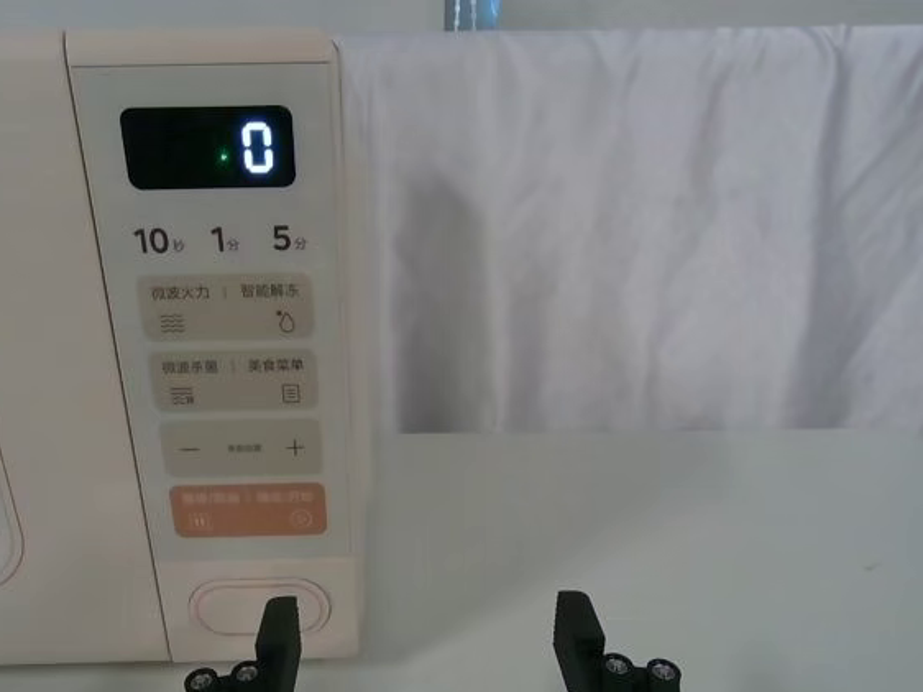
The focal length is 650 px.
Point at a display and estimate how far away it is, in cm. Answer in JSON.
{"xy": [176, 147], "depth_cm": 20.0}
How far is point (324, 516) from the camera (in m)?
0.25
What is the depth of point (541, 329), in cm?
57.9
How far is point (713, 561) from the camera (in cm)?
36.2
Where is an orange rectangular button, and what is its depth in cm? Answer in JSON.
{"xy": [286, 508], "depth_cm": 24.9}
